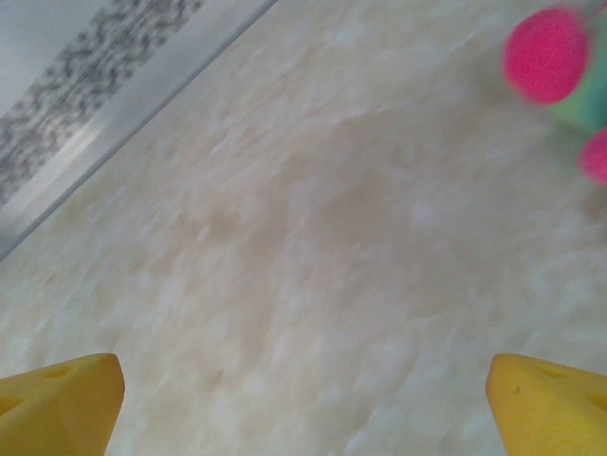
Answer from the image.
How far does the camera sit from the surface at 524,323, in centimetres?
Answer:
about 19.9 cm
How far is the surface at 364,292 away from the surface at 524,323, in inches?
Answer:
about 3.7 in
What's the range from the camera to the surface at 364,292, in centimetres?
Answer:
about 25.1 cm
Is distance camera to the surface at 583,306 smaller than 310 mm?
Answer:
yes
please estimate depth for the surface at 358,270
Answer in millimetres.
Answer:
about 259 mm
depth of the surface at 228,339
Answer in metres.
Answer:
about 0.294 m
